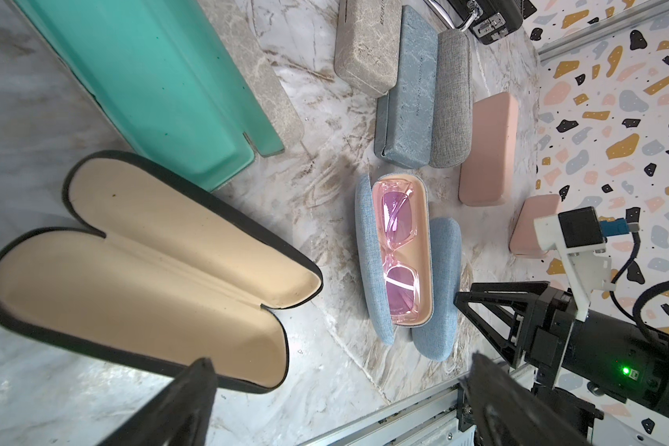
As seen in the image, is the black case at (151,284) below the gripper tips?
No.
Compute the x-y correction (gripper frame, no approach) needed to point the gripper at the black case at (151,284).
It's 12.3 cm to the left and 2.5 cm down.
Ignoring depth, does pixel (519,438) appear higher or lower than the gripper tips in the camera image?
In the camera image, pixel (519,438) appears lower than the gripper tips.
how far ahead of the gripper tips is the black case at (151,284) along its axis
Close to 7.4 cm.
